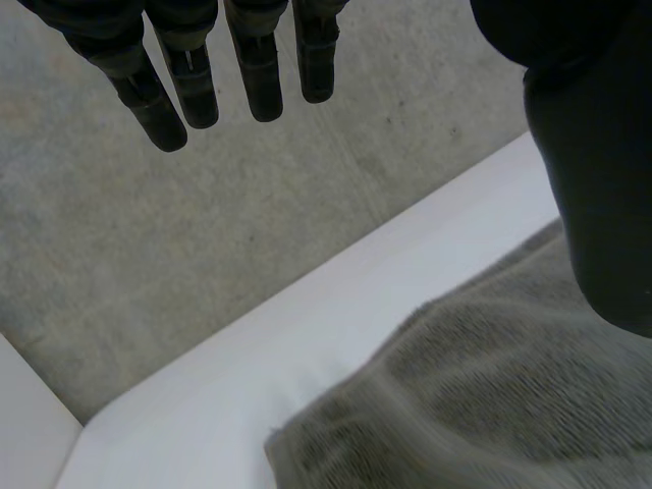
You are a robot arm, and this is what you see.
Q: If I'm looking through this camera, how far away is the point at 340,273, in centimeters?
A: Maybe 60.2 cm.
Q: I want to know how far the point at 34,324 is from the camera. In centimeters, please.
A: The point at 34,324 sits about 55.7 cm away.
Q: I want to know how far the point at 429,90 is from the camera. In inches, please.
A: Maybe 28.0 in.
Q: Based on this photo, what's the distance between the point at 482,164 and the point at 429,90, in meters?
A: About 0.167 m, straight-line.
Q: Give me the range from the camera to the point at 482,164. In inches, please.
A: About 29.0 in from the camera.
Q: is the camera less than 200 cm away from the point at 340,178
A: Yes
